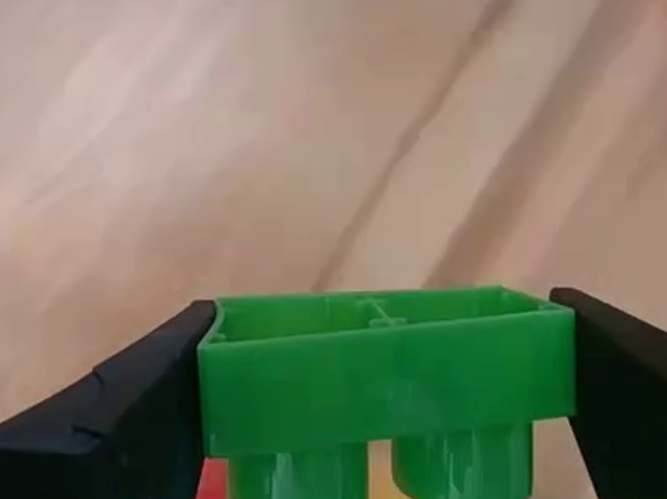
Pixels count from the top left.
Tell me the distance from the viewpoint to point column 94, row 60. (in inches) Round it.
9 in
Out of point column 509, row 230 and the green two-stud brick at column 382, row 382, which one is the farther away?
Point column 509, row 230
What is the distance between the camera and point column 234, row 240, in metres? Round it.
0.25 m
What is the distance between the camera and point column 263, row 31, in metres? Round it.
0.24 m
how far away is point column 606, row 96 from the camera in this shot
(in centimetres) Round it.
28 cm
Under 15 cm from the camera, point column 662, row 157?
No
